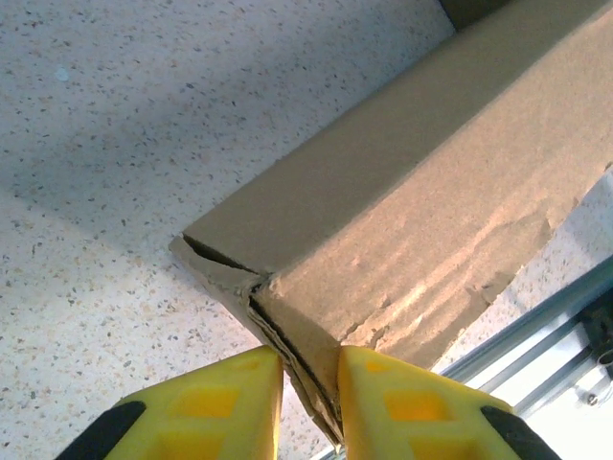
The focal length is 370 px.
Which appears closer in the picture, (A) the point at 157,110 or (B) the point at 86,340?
(B) the point at 86,340

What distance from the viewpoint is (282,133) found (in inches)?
10.12

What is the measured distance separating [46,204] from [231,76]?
138 millimetres

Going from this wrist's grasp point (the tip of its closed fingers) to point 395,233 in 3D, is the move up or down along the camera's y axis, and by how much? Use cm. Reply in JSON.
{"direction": "up", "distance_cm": 3.3}

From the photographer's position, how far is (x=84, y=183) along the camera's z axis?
0.216 m

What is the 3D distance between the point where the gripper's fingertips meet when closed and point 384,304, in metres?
0.025

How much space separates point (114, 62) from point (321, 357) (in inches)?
8.98

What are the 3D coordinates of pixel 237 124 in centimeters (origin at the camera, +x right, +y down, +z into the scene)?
(-4.6, -7.0, 24.8)

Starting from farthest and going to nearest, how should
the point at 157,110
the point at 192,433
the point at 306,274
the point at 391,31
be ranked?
the point at 391,31 > the point at 157,110 > the point at 306,274 > the point at 192,433

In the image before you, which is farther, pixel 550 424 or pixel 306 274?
pixel 550 424

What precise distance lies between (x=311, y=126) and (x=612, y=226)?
0.305 meters

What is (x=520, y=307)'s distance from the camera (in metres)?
0.306

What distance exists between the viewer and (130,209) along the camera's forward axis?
0.731 feet

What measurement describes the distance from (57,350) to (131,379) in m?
0.043

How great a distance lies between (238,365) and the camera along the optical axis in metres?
0.078

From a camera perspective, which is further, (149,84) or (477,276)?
(149,84)

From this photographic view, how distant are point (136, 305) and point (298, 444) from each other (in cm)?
13.5

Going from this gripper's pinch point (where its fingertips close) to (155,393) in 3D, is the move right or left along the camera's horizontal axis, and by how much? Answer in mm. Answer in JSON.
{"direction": "left", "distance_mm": 28}

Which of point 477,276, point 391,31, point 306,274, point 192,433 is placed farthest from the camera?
point 391,31

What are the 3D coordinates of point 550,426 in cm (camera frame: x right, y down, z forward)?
(20.0, 16.2, 30.2)

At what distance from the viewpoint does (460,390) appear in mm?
68

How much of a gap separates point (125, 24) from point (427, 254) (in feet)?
0.779

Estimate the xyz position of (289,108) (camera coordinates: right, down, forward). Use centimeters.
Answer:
(-1.2, -8.4, 26.1)

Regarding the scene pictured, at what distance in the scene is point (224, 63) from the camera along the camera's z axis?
249mm

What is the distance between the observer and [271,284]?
3.25 inches

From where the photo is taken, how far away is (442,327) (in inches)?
4.36

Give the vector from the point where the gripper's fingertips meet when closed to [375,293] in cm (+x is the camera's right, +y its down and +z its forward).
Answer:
(1.7, -1.8, 0.3)
